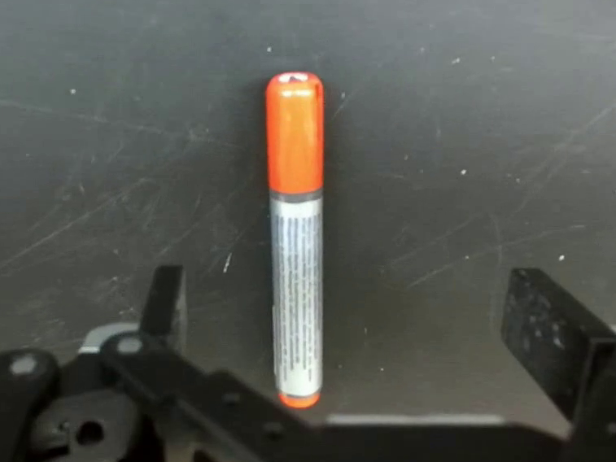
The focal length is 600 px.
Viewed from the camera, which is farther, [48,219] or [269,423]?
[48,219]

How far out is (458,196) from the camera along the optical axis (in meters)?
0.223

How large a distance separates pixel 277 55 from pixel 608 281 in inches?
6.22

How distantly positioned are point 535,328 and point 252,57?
0.375 ft

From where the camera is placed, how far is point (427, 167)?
0.217 m

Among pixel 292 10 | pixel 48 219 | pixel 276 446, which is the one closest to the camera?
pixel 276 446

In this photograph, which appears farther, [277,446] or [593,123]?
[593,123]

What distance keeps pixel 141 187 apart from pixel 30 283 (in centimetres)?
6.0

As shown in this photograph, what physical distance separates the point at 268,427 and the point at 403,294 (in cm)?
16.0

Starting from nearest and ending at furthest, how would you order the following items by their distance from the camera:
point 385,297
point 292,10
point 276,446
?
1. point 276,446
2. point 292,10
3. point 385,297

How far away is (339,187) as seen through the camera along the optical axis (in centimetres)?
21.6

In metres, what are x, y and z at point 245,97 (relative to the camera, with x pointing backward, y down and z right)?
(-0.197, -0.045, -0.021)

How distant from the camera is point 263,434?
8.5 centimetres

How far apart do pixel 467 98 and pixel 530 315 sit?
3.26 inches

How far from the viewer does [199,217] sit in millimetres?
214

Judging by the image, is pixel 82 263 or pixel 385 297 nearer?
pixel 82 263

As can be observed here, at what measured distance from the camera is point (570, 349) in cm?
13.9

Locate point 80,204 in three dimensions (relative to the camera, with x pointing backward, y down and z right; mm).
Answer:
(-206, -9, -82)

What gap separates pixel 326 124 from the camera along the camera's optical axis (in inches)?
8.05

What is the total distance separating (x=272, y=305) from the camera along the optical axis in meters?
0.235

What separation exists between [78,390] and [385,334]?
0.524 ft

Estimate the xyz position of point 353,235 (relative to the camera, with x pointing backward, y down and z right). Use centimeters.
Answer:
(-22.6, 0.2, 1.6)

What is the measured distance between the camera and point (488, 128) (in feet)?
0.699
